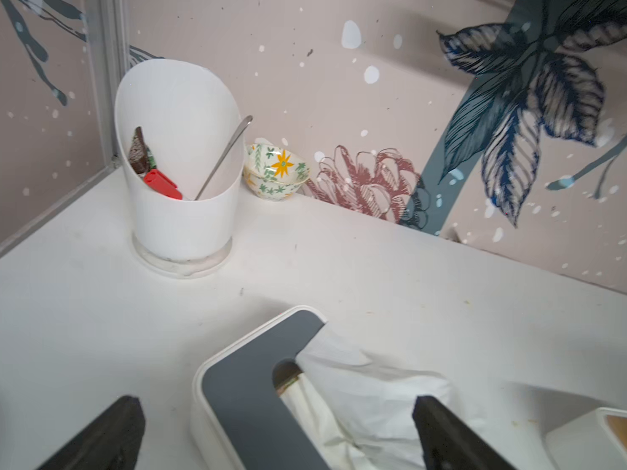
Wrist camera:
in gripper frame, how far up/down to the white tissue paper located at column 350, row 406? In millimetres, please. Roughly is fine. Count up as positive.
-90
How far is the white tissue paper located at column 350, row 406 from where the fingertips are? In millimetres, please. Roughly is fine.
121
